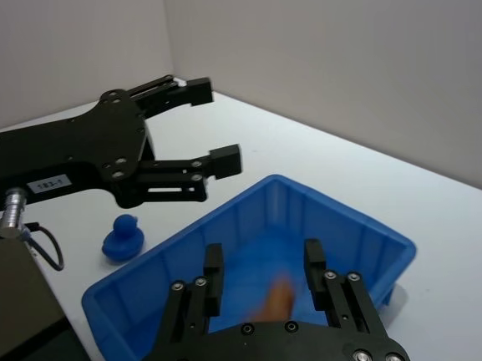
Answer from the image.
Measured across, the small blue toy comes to 4.1 cm.
